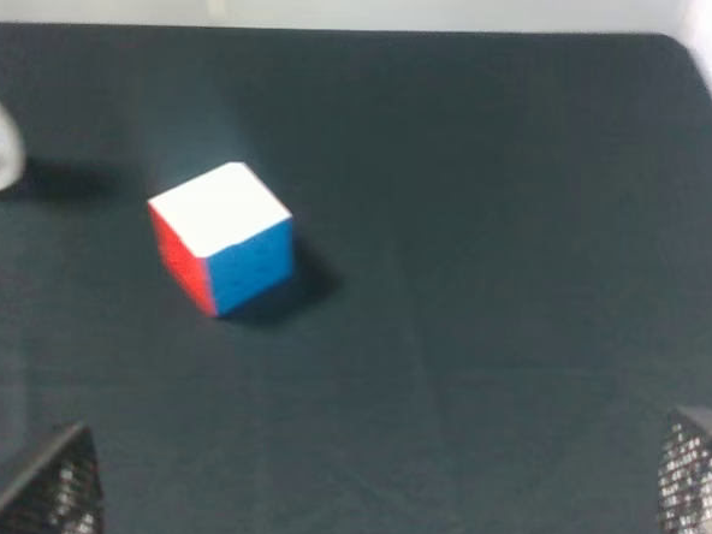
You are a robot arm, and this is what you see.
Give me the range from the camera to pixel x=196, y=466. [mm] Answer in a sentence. I'd say 369 mm.
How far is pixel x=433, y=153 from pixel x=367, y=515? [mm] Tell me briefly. 273 mm
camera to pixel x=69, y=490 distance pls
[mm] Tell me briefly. Depth: 103 mm.
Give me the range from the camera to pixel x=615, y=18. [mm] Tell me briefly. Roughly 646 mm.
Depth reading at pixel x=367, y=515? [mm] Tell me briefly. Roughly 358 mm.
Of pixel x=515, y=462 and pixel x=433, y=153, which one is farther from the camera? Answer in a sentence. Pixel x=433, y=153 is the more distant one.
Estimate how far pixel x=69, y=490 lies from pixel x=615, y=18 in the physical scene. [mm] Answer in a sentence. They're about 654 mm apart.
